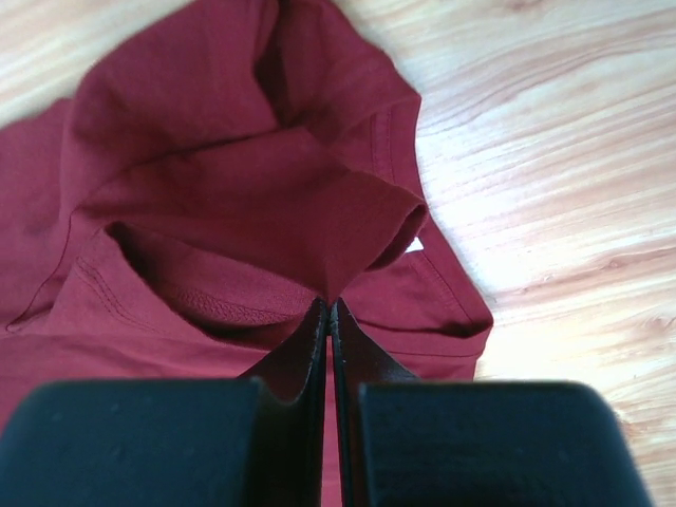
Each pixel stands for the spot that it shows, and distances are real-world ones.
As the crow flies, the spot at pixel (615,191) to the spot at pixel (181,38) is 25.3 cm.
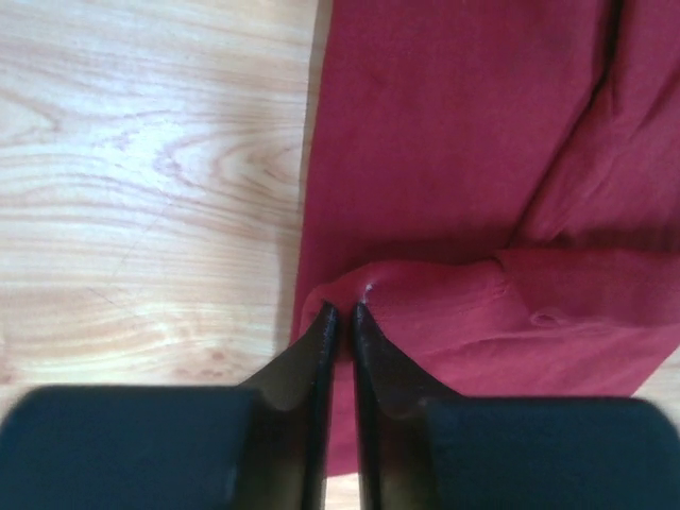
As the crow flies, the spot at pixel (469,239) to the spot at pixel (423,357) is 5.7 cm.
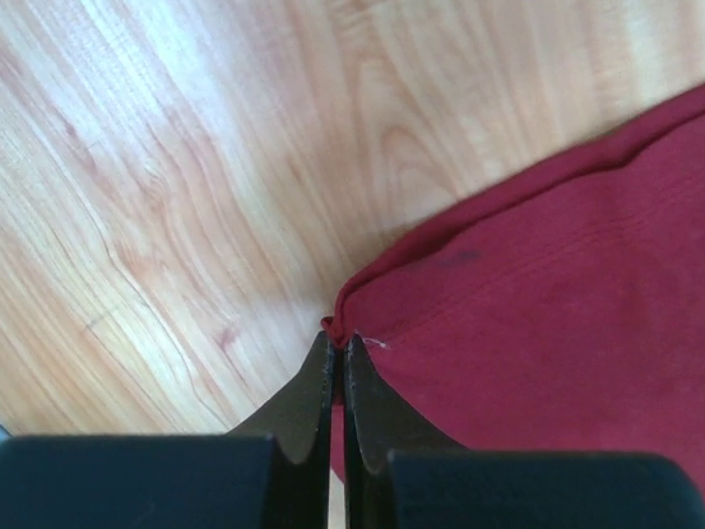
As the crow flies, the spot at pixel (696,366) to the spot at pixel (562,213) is 8.9 cm.
